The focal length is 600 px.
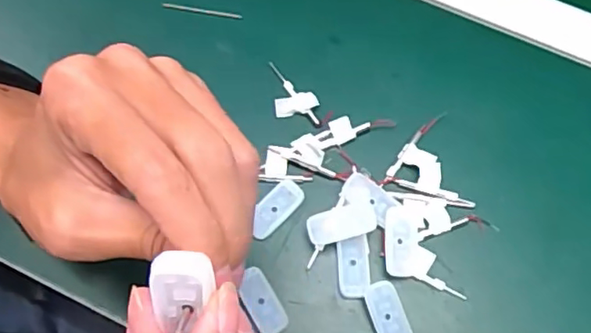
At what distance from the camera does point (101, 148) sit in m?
0.193

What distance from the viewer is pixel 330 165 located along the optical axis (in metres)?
0.412

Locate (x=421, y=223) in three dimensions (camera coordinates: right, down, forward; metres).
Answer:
(0.083, 0.038, 0.395)

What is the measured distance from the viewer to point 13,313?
525 millimetres

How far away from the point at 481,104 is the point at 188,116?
0.287 m

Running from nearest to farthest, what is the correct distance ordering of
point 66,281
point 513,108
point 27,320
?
point 66,281
point 513,108
point 27,320

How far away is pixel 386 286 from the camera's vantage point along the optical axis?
14.59 inches

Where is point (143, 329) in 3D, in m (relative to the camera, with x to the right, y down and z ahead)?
(-0.048, 0.051, 0.188)

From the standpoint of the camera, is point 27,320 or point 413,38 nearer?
point 413,38

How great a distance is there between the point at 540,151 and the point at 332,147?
0.493 ft

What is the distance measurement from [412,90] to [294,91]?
8.6cm

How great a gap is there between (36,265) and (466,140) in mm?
303

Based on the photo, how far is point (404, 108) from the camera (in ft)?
1.400

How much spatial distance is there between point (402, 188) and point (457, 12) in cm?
16.0

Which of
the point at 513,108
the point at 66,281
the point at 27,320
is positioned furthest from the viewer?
the point at 27,320

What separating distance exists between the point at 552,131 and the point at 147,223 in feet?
1.072

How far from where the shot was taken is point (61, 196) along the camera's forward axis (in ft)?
0.711

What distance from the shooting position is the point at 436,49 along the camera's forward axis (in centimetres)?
45.3

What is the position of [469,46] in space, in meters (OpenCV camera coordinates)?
(0.133, -0.092, 0.457)

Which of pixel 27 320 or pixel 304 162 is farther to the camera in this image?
pixel 27 320

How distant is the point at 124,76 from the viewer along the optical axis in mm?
211

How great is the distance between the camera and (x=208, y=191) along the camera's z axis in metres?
0.197
